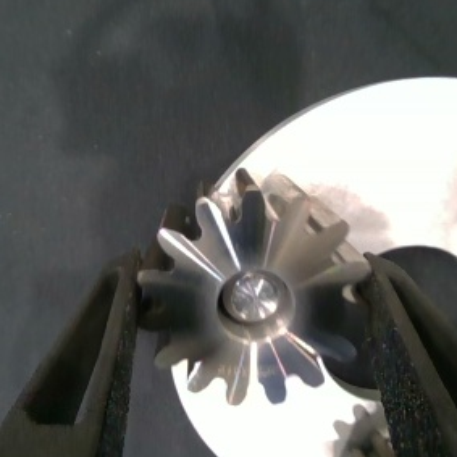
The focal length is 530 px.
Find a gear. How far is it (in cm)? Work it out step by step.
Location: (246, 302)
Opposite edges: (221, 379), (292, 199)
Span in pixels = √((292 − 221)² + (379 − 199)²) = 193 px
Actual span ≈ 4.3 cm
Distance from the camera = focal length × actual span ÷ span in pixels = 530 × 4.3 ÷ 193 = 11.8 cm
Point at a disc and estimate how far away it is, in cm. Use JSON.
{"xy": [415, 150], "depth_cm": 13.7}
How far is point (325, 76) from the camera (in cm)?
13.8
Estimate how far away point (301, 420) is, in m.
0.17
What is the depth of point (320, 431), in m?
0.17
